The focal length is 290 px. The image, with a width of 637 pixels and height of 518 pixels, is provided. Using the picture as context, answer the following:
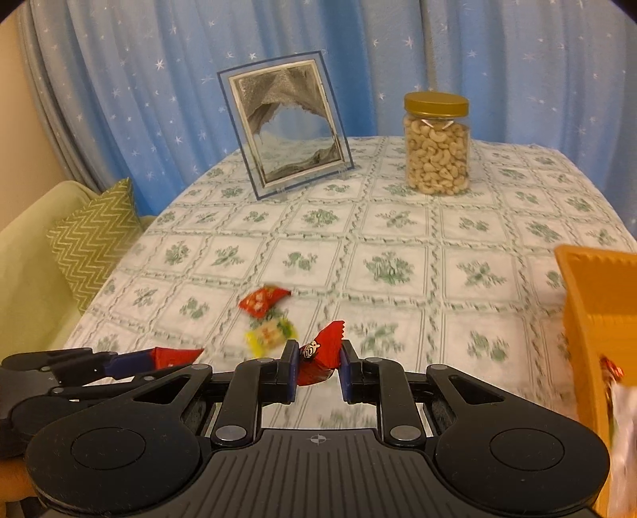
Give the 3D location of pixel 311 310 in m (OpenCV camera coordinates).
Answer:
(-0.005, 0.033, 0.288)

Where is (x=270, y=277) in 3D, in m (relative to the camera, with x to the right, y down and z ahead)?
(-0.052, 0.002, 0.334)

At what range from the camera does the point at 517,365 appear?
0.20 metres

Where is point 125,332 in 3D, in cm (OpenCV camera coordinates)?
(-23.7, 7.0, 31.2)

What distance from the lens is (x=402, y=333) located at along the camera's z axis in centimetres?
25.0

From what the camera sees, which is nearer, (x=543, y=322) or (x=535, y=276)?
(x=543, y=322)

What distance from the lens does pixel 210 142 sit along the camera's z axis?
0.82 metres

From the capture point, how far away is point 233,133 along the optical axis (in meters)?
0.78

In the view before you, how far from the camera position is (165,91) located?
0.68 meters

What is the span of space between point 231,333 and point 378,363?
0.721 feet

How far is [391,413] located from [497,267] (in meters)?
0.28

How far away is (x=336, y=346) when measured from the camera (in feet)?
0.43

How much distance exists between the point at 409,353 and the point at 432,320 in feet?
0.13

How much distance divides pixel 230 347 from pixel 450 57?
68.4 cm

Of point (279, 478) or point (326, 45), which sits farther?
point (326, 45)

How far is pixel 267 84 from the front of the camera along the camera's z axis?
1.277ft

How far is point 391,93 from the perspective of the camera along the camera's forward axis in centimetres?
55.4

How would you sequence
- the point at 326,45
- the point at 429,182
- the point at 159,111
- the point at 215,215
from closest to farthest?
the point at 429,182 < the point at 215,215 < the point at 326,45 < the point at 159,111

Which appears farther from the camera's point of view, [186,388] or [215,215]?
[215,215]

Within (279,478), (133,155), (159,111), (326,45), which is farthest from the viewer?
(133,155)

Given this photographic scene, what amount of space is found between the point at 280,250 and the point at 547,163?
54.0 cm

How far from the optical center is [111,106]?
2.496ft

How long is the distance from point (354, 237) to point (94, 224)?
2.825 ft
